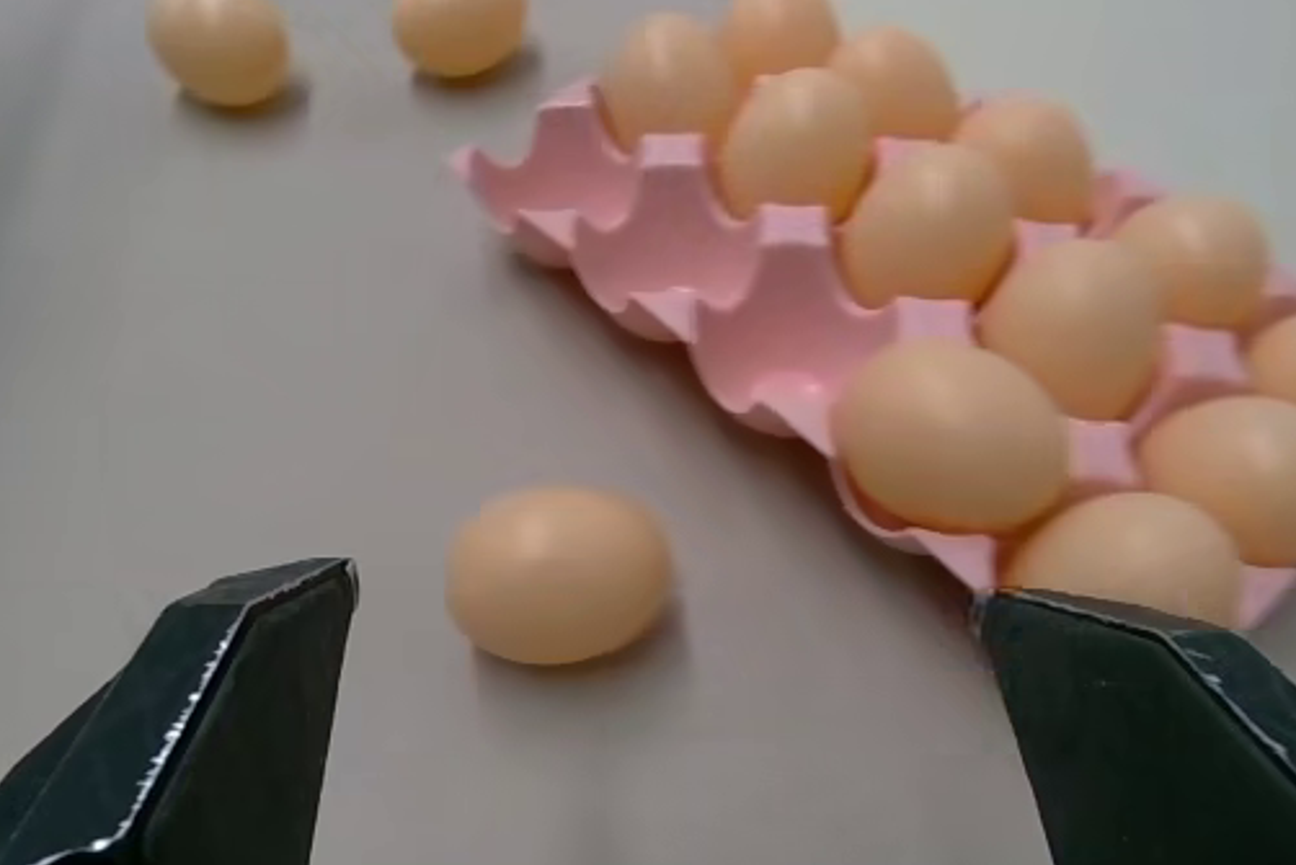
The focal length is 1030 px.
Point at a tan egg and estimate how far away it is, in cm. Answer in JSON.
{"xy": [215, 32], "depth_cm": 32.4}
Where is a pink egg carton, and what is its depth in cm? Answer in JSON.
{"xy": [749, 295], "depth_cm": 26.0}
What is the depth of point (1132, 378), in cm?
23.0
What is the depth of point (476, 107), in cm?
35.2
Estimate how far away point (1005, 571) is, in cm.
21.2
